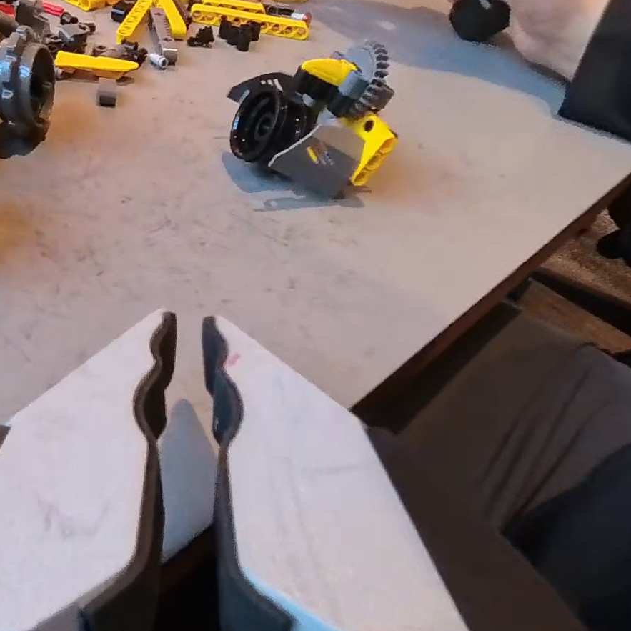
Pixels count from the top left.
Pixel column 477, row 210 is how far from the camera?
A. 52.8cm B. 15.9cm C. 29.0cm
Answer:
C. 29.0cm
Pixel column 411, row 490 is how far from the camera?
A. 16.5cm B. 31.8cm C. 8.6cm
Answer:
C. 8.6cm
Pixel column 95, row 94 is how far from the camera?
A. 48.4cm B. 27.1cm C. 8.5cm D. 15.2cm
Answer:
B. 27.1cm
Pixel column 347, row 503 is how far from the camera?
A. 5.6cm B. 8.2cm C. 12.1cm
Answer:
B. 8.2cm
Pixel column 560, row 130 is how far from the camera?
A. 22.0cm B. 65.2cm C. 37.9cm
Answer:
C. 37.9cm
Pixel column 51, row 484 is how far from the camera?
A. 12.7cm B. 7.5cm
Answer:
B. 7.5cm
